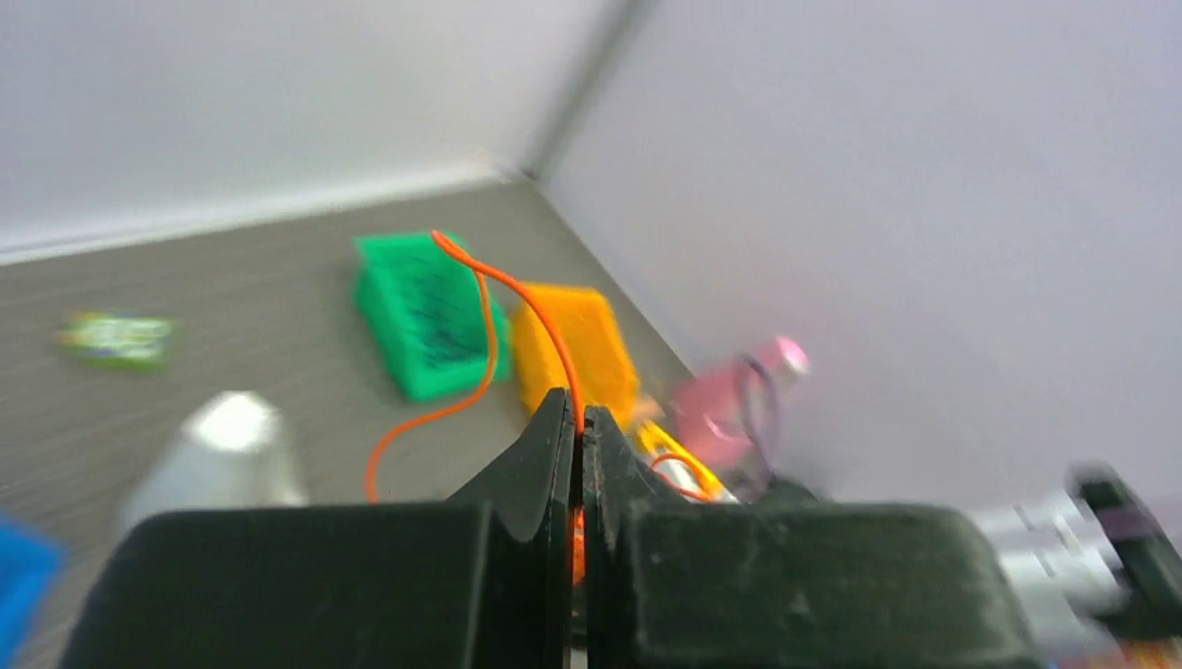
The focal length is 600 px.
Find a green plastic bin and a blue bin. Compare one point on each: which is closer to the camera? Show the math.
Green plastic bin: pixel (416, 286), depth ≈ 73.8 cm
Blue bin: pixel (31, 556), depth ≈ 37.8 cm
Compare the depths: 37.8 < 73.8
Answer: blue bin
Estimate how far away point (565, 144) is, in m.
1.008
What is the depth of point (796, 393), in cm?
89.4
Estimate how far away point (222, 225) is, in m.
0.669
